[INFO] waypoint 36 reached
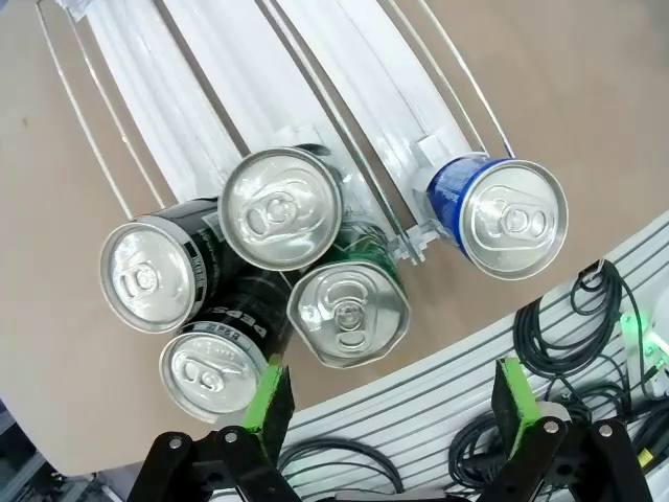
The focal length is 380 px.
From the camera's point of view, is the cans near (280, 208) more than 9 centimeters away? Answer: yes
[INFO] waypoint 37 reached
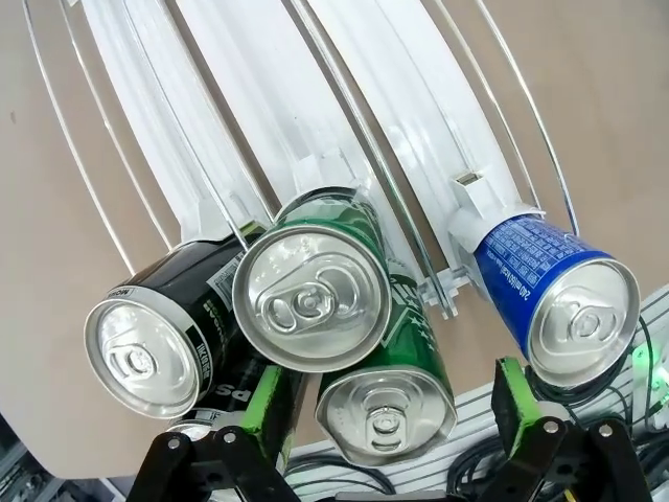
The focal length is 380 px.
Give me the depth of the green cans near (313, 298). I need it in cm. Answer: 11.7
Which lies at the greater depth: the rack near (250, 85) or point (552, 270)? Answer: rack near (250, 85)
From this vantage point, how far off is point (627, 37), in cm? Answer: 19.3
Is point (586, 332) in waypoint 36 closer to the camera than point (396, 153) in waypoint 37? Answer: no
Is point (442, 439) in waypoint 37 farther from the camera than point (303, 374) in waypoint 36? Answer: no
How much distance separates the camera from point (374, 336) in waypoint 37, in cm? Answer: 11.8
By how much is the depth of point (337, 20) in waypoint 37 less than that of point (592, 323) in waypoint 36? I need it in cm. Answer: 23.2
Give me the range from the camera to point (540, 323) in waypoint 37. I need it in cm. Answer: 11.4
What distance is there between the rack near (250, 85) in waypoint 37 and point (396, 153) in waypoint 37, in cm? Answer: 10.4
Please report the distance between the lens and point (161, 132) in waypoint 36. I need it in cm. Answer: 27.8
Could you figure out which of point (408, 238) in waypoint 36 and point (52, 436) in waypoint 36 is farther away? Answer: point (52, 436) in waypoint 36
